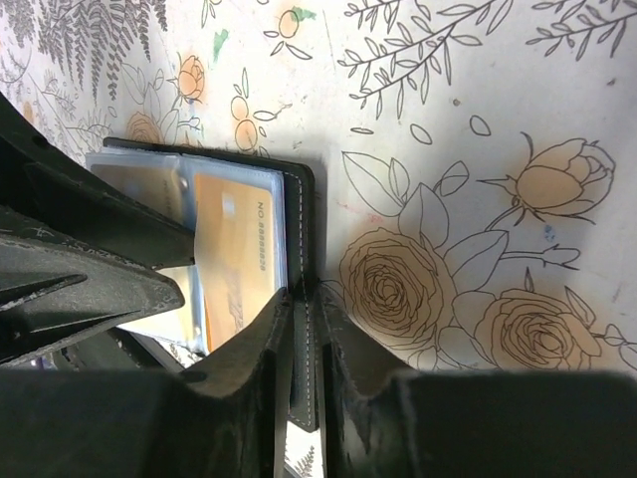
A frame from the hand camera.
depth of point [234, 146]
6.5 in

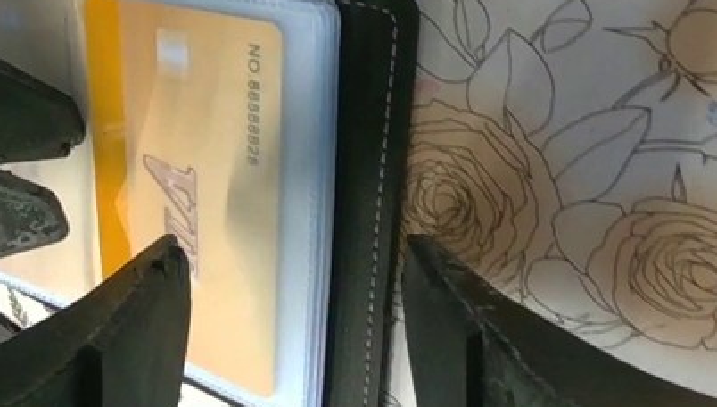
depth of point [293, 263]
6.3 in

